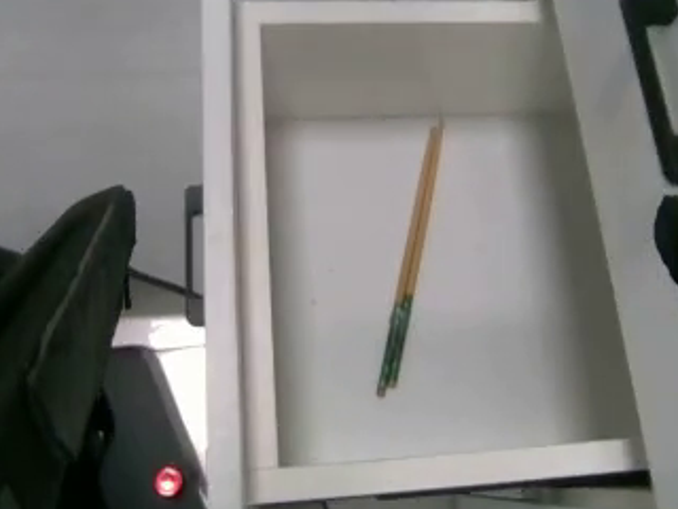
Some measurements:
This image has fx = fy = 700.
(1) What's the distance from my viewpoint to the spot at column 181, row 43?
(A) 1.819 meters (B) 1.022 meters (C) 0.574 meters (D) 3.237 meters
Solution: B
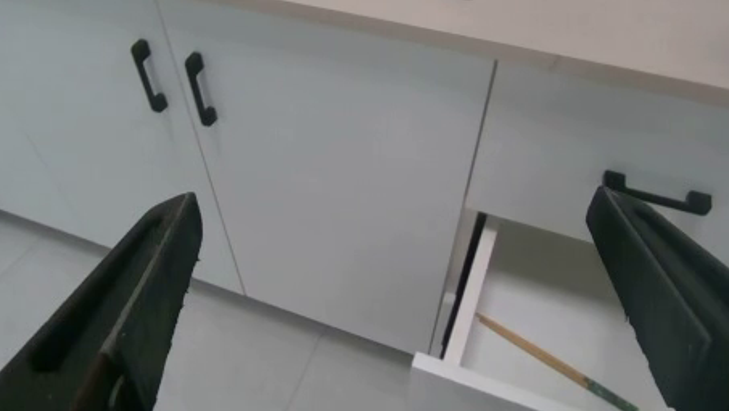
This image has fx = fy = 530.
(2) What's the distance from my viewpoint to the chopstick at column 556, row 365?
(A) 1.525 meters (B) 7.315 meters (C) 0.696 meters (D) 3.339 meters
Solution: C
